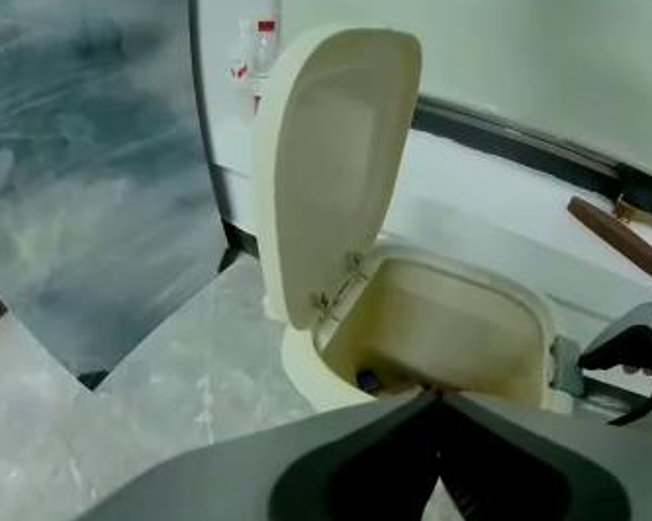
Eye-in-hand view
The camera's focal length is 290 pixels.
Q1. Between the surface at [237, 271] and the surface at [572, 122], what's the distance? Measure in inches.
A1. 34.9 inches

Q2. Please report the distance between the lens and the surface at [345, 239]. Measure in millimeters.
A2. 300 millimeters

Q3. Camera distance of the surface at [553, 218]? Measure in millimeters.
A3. 410 millimeters

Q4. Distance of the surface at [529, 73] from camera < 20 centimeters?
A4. no

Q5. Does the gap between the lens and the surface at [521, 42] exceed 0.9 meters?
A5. no

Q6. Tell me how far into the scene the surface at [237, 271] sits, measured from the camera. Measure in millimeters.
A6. 869 millimeters

